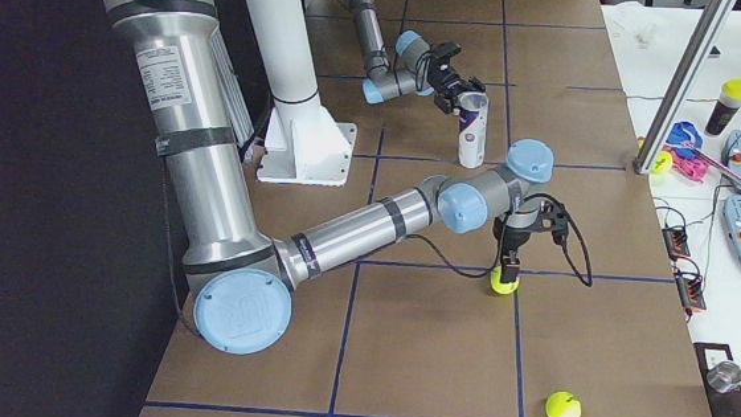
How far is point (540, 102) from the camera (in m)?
1.632
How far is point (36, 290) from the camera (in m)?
0.820
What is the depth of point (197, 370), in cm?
108.2
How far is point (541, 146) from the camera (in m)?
0.787
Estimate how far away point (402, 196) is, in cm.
86.3
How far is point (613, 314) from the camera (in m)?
1.164
